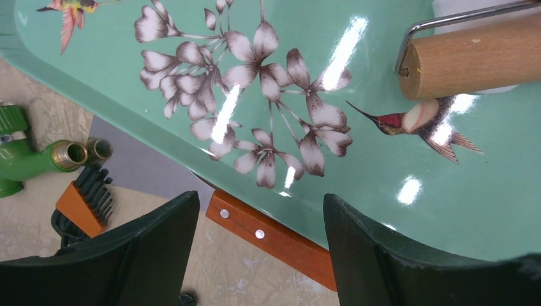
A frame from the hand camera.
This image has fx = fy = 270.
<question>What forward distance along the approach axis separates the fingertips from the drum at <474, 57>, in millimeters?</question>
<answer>33 mm</answer>
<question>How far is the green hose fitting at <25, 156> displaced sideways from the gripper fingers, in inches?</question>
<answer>7.9 in to the left</answer>
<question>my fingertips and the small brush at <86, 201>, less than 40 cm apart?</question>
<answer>yes</answer>
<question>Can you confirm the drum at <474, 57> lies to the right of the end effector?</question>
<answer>yes</answer>
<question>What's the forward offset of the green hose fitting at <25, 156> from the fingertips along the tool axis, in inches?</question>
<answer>2.8 in</answer>
